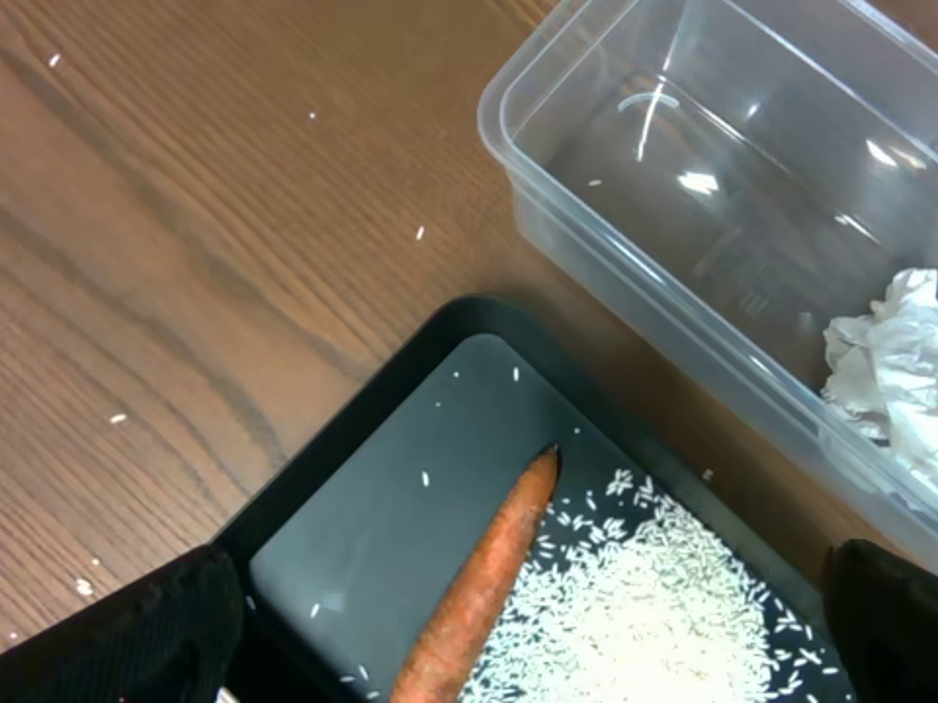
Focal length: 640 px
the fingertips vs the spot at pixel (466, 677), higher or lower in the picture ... higher
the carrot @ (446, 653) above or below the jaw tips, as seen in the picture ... below
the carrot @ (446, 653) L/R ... left
